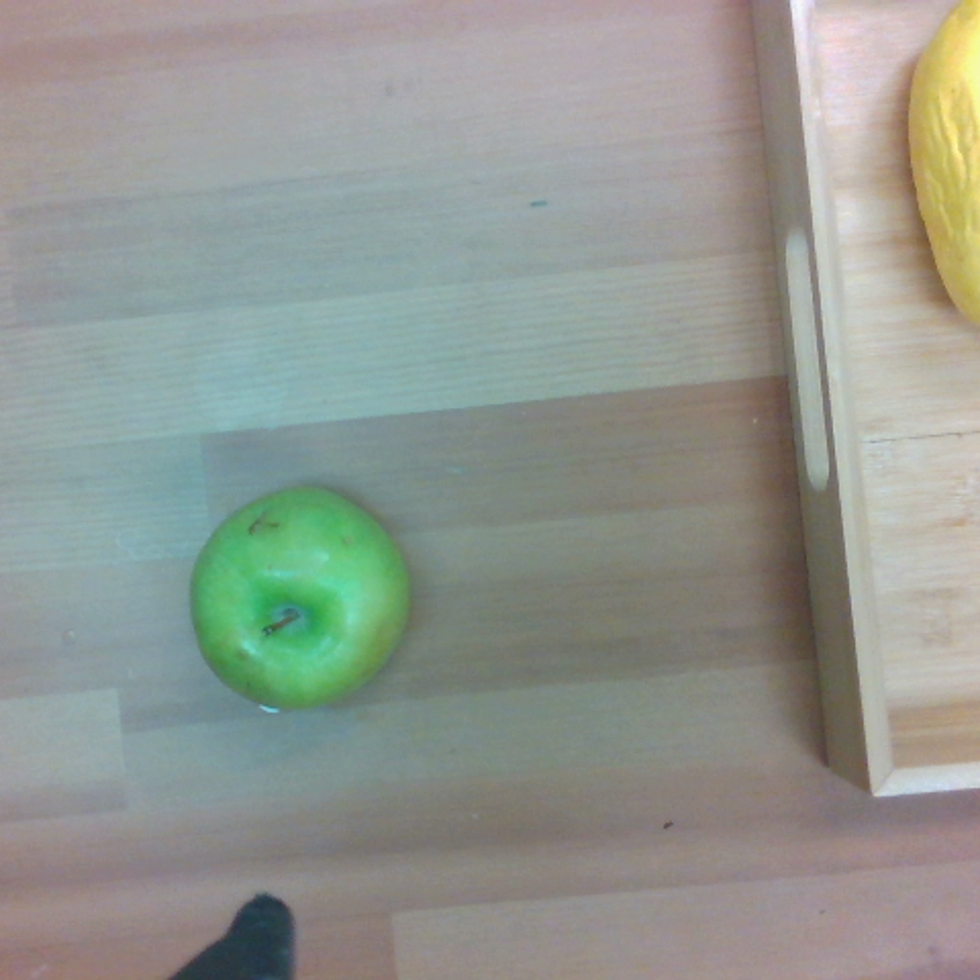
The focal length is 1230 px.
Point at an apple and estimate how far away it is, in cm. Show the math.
Pixel: (297, 580)
Opposite edges: (220, 677), (376, 521)
Size in the image = √((376 - 220)² + (677 - 521)²) = 221 px
Real size ≈ 6.7 cm
Depth = focal length · real size / size in the image = 1230 · 6.7 / 221 = 37.3 cm
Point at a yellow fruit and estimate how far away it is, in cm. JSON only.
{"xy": [950, 107], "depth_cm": 36.8}
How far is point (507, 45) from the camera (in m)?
0.41
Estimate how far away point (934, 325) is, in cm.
39.9
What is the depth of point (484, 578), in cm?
40.6
